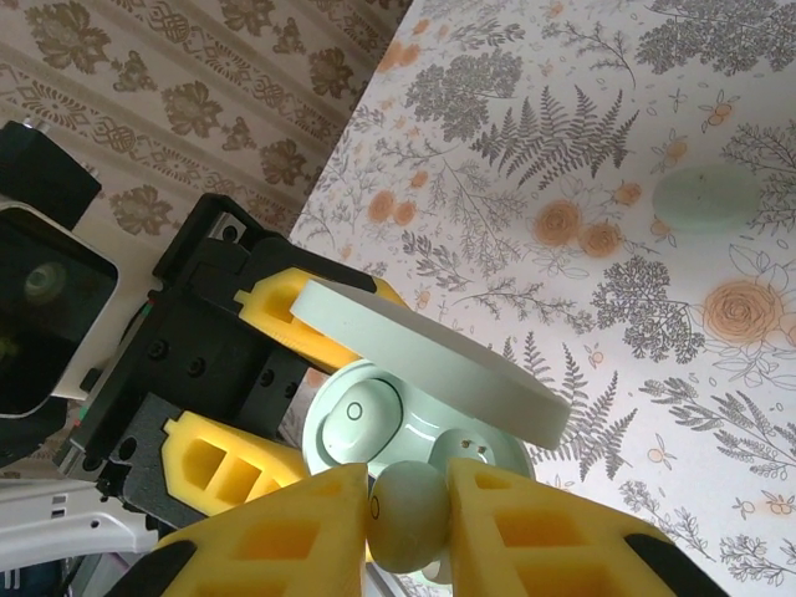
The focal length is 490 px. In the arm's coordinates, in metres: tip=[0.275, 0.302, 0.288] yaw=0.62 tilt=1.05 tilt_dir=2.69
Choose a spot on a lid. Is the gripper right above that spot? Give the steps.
Lid: at (423, 355)
Going straight down, the gripper lands at: (407, 483)
Gap right in the image ≈ 0.019 m
Gap up in the image ≈ 0.017 m
Image right, in the arm's axes = (cos(yaw), sin(yaw)) = (cos(0.62), sin(0.62)) = (0.814, 0.581)
Image up, in the arm's axes = (-sin(yaw), cos(yaw)) = (-0.581, 0.814)
Move = gap right × image right + gap up × image up = 0.019 × (0.814, 0.581) + 0.017 × (-0.581, 0.814) = (0.006, 0.025) m
New position = tip + move = (0.275, 0.302) + (0.006, 0.025) = (0.281, 0.327) m
Distance to move = √(0.006² + 0.025²) = 0.026 m
Lined up (within 0.02 m)? 0.026 ≥ 0.02, so no
